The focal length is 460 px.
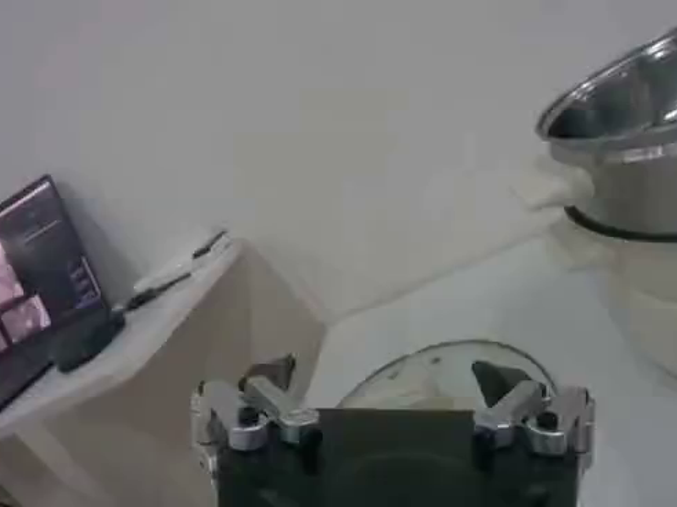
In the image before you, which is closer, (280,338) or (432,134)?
(432,134)

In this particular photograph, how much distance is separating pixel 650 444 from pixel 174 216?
0.729 meters

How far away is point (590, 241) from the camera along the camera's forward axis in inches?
13.03

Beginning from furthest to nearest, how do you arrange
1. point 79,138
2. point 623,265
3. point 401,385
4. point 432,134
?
1. point 79,138
2. point 432,134
3. point 401,385
4. point 623,265

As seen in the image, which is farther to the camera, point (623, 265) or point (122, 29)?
point (122, 29)

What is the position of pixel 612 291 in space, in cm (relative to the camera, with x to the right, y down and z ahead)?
(23.2, 3.2, 37.0)

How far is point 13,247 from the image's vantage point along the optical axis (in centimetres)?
85.3

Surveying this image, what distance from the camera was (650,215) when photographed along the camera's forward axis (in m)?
0.270

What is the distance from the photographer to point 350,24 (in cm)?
62.5

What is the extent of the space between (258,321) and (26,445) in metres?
0.677

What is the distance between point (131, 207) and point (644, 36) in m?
0.813

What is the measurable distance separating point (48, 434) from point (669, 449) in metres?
1.200

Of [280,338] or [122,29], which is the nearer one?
[122,29]

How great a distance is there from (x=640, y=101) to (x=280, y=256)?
1.834ft

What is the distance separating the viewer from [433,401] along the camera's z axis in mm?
488

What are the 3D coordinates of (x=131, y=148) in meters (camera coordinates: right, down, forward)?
(-0.339, -0.174, 0.765)

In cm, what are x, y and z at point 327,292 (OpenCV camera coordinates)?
(-1.8, 6.9, 80.2)

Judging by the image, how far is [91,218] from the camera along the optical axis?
2.725 ft

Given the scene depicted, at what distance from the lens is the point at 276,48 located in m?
0.658

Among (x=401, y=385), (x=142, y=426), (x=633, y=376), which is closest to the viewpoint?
(x=633, y=376)

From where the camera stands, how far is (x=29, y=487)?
42.46 inches

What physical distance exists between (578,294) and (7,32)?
91.2 centimetres

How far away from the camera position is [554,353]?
459 mm
